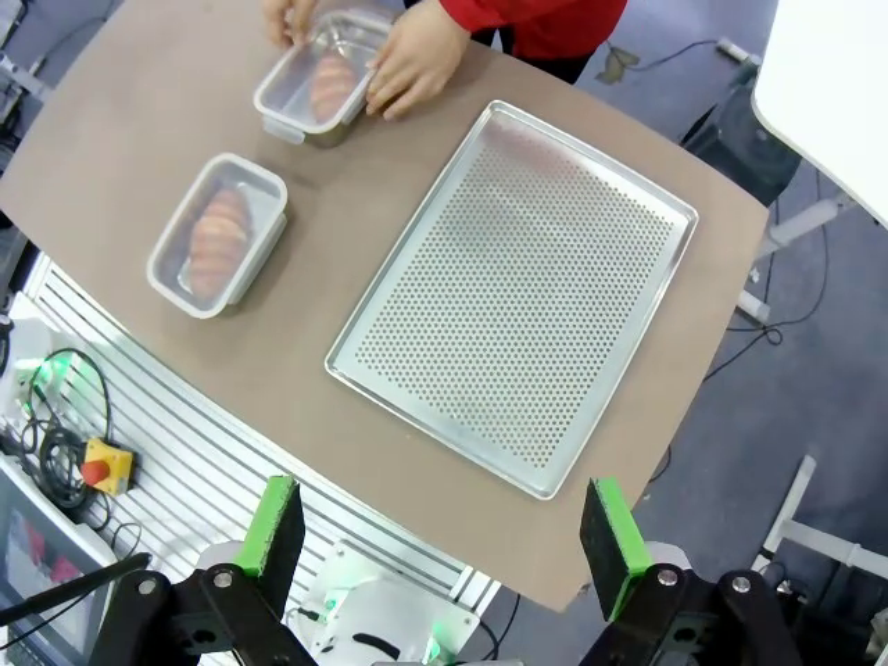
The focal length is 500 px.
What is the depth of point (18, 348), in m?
0.656
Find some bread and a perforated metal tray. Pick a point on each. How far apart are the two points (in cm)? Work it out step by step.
Bread: at (219, 235), depth ≈ 56.7 cm
Perforated metal tray: at (494, 332), depth ≈ 57.8 cm
Offset in the image plane ≈ 35.6 cm
Depth offset = 57.8 - 56.7 = 1.1 cm
Straight-line distance = sqrt(offset in the image plane^2 + depth offset^2) = sqrt(35.6^2 + 1.1^2) = 35.6 cm
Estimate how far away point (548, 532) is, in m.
0.553
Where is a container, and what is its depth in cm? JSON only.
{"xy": [257, 188], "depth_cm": 60.4}
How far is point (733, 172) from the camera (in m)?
1.120
